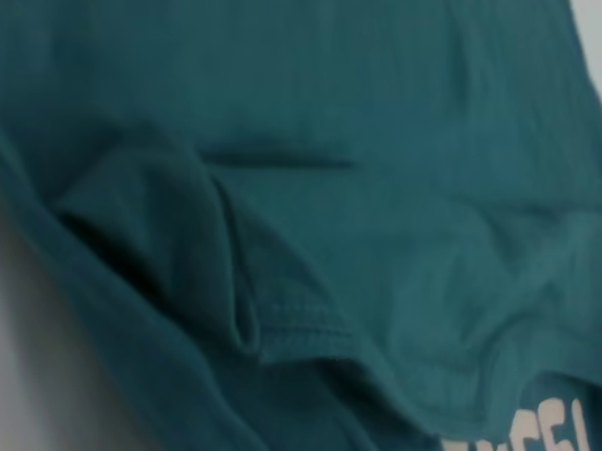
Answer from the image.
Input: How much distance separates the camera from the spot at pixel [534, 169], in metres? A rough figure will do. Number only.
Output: 0.46
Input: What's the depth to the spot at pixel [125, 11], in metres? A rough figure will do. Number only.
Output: 0.24
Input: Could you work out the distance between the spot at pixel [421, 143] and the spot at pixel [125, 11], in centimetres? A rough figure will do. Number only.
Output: 17
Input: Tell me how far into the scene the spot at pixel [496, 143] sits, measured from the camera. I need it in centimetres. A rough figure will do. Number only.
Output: 43
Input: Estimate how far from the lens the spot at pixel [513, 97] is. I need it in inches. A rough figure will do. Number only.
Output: 18
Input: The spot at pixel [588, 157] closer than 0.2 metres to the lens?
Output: No
